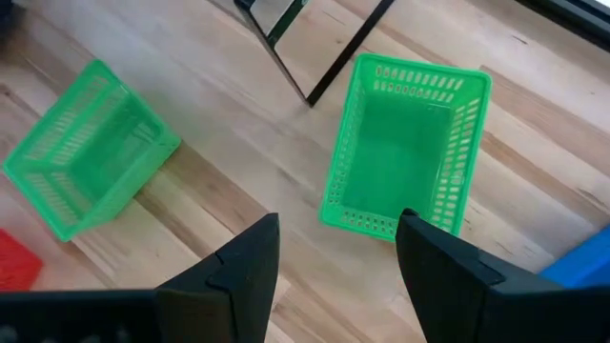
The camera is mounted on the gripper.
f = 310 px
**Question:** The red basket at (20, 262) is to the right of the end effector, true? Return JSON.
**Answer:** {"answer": false}

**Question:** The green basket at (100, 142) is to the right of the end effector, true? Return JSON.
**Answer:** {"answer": false}

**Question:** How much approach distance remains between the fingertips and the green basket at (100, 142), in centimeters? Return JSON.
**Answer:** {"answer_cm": 26.1}

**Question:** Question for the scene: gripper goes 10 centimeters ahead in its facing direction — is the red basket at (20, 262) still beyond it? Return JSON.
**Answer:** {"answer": true}

